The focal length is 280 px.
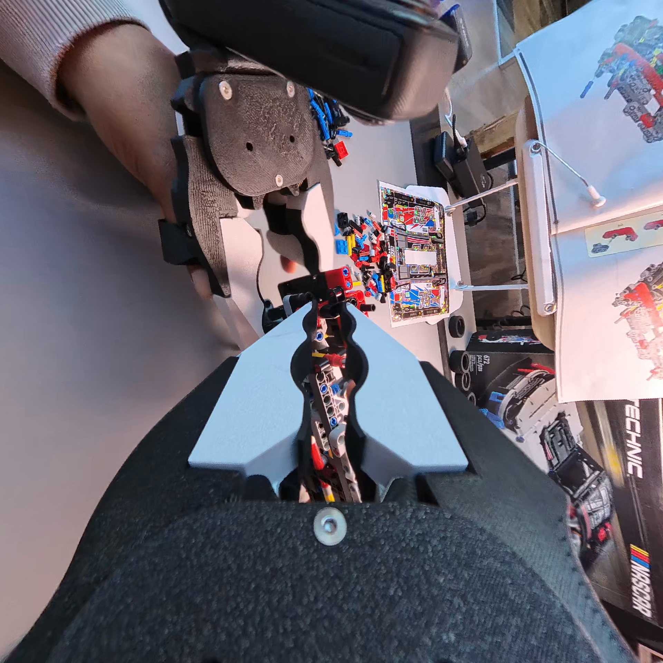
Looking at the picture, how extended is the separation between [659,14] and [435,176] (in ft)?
0.87

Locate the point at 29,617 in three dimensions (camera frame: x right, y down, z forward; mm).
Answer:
(-169, 161, 156)

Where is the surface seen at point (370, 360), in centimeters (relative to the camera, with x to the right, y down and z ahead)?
(1.3, 1.0, 9.5)

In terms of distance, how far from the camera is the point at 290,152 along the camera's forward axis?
14.9 centimetres

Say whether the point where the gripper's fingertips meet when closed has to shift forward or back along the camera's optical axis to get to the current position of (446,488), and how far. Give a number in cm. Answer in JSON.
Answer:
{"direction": "back", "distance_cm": 9.4}

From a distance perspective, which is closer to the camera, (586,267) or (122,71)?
(122,71)

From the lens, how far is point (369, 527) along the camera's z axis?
0.05m

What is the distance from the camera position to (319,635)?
0.126 feet

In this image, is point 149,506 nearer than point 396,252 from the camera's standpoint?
Yes

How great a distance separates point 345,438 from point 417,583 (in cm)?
3.9

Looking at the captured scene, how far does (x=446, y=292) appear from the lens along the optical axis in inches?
19.26

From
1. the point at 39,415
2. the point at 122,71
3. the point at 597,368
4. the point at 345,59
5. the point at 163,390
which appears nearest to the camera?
the point at 345,59

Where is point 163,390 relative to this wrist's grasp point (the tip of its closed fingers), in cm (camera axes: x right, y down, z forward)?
(-12.3, 5.8, 5.2)

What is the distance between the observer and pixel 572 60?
30.2cm

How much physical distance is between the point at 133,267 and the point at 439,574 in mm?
230

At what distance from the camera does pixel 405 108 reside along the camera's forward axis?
0.281ft

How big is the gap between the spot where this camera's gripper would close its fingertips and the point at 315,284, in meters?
0.04

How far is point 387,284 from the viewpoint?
0.39m

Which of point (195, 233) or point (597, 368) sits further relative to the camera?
point (597, 368)

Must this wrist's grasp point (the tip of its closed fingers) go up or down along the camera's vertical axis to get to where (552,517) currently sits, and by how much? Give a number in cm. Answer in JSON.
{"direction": "down", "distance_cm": 5.1}

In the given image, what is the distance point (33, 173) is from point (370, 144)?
349mm

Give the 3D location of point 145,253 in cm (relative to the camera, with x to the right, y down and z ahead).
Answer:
(-13.2, -5.6, 19.9)

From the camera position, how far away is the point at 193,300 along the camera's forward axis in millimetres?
219

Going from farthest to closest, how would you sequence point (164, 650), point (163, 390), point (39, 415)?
1. point (163, 390)
2. point (39, 415)
3. point (164, 650)

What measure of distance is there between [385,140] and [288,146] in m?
0.32

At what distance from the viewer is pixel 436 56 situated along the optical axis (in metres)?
0.08

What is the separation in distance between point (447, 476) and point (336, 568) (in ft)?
0.10
